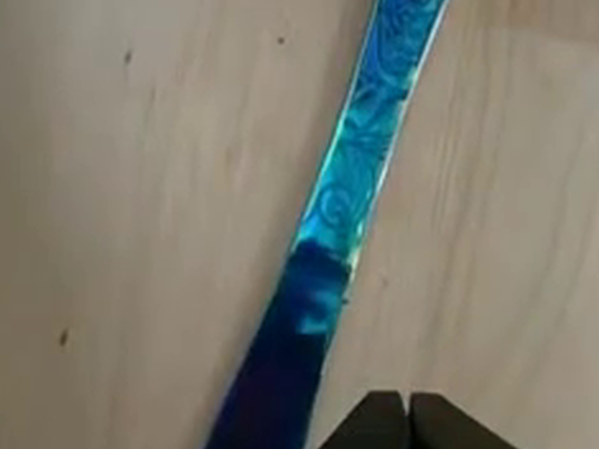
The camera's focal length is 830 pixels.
[request] Let me check the distance from the blue iridescent knife located at (353, 167) to pixel (381, 187).
[reply] 6 mm.
[request] How far would I have to move to get from pixel (398, 44) to pixel (426, 65) in a straight line?
[reply] 6 mm.
[request] distance camera the blue iridescent knife located at (353, 167)
1. 144 mm
2. 276 mm
[reply] 1
[request] what is distance of pixel (398, 44) to the camera
1. 242 mm
2. 148 mm
[reply] 2
[request] How far into the scene is pixel (516, 34), counting from the camera?
1. 153 mm
2. 299 mm
3. 79 mm
4. 40 mm
[reply] 1
[request] How far into the scene is pixel (164, 264), counting from the camera?
1. 469 mm
2. 139 mm
3. 208 mm
4. 312 mm
[reply] 2
[request] Could you check if pixel (426, 65) is closer to the camera than 300 mm?
1. Yes
2. No
[reply] 1
[request] How much distance separates the camera from pixel (113, 383)?
1. 135 mm
2. 269 mm
3. 534 mm
[reply] 1
